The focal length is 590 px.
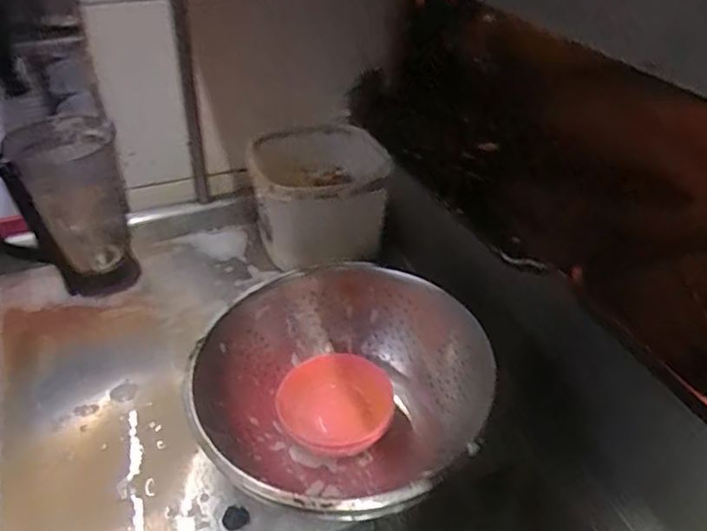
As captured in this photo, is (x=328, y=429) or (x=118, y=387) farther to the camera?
(x=118, y=387)

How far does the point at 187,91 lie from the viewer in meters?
0.96

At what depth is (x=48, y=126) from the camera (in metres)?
0.84

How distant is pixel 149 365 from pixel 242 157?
0.39 meters

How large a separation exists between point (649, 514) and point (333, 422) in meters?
0.48

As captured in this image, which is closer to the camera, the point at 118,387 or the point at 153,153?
the point at 118,387

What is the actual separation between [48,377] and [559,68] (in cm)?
87.2

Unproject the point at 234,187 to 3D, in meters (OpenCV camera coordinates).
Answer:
(-0.214, -0.140, 1.061)

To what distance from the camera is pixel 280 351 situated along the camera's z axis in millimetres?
752

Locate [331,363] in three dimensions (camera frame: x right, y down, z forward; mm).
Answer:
(-27, 120, 725)

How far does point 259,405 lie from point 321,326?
137 mm

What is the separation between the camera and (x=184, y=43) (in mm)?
1072

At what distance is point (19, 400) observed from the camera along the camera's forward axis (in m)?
0.79

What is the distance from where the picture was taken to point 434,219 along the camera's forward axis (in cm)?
92.0

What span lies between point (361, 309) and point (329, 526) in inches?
10.50

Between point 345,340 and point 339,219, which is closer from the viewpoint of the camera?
point 345,340

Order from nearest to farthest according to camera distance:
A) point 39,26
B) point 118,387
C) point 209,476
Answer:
point 209,476
point 118,387
point 39,26

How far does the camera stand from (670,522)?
0.80 meters

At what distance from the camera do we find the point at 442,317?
0.70 metres

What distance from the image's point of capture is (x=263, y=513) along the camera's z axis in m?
0.65

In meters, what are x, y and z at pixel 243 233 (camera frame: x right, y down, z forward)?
(-0.199, -0.057, 1.061)

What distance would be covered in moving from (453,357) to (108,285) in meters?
0.56

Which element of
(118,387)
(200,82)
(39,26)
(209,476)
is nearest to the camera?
(209,476)
